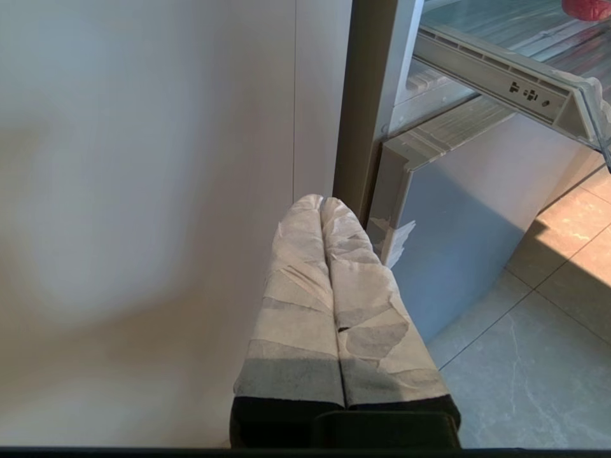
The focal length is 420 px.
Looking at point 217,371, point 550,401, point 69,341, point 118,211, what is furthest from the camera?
point 550,401

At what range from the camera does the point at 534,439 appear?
106.4 cm

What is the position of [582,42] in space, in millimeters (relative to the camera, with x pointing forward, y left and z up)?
(696, -445, 300)

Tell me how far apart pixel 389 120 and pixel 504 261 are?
0.82 m

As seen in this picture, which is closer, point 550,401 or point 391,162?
point 391,162

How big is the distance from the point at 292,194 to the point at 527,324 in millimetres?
1083

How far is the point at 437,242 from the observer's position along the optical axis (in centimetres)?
69.8

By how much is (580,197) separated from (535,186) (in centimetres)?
96.8

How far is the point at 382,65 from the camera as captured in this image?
1.490 ft

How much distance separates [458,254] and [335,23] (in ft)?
1.88

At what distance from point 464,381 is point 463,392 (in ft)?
0.12

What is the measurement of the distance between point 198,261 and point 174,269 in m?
0.03

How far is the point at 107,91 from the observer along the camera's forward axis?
11.48 inches

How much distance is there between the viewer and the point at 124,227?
14.72 inches

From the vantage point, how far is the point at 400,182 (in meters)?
0.52

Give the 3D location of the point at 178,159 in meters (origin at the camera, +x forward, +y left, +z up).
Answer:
(0.370, 0.115, 0.063)

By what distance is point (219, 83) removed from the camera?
13.75 inches

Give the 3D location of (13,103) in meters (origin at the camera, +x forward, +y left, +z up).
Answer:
(0.257, 0.188, 0.081)

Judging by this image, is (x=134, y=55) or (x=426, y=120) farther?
(x=426, y=120)

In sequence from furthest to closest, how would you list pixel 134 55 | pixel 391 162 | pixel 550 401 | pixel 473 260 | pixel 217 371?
1. pixel 550 401
2. pixel 473 260
3. pixel 217 371
4. pixel 391 162
5. pixel 134 55

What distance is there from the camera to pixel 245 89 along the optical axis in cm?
37.2

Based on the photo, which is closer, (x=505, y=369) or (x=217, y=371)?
(x=217, y=371)

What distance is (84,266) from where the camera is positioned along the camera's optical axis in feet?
1.21
